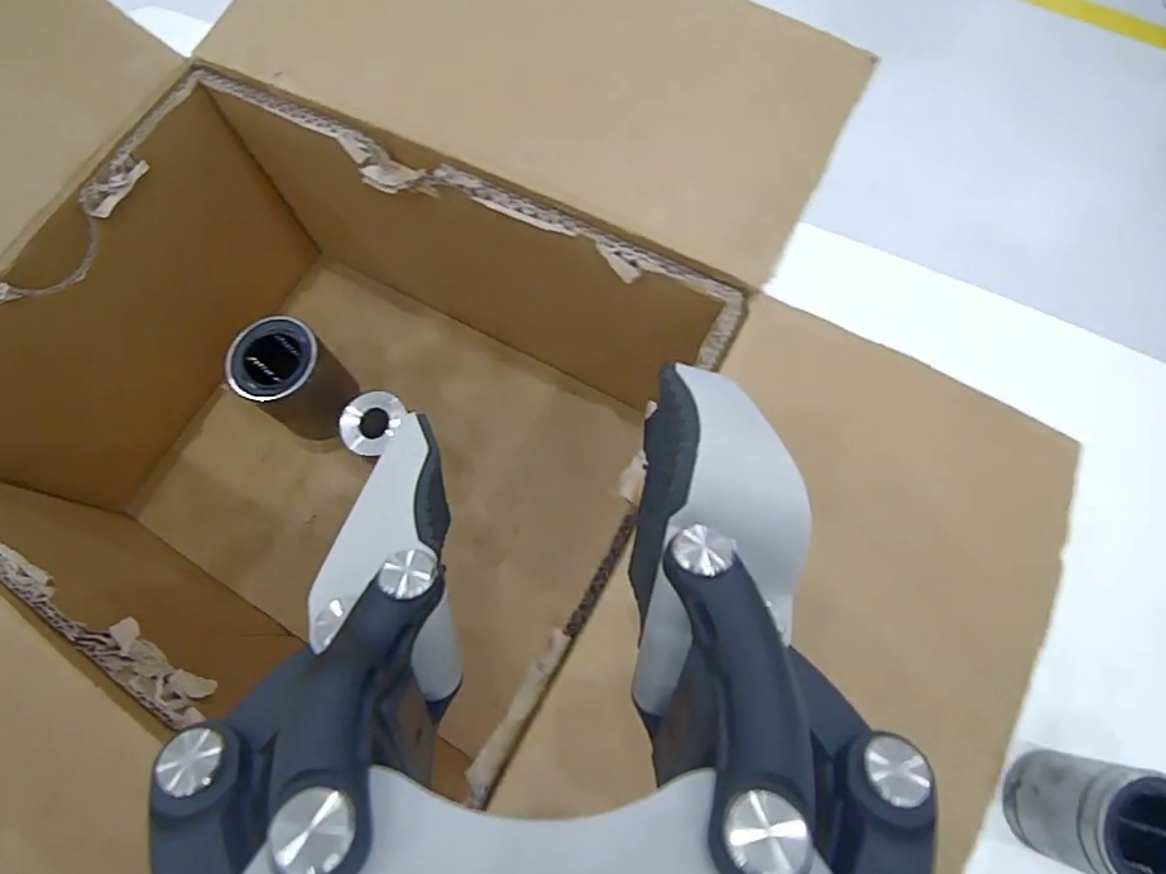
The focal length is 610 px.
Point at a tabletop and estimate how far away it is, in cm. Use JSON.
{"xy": [1145, 534], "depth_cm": 33.2}
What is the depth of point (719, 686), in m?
0.07
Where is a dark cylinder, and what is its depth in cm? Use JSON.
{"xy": [269, 368], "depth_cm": 34.8}
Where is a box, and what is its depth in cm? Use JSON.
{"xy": [564, 41], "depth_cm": 25.7}
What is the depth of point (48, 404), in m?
0.30
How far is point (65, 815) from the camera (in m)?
0.17
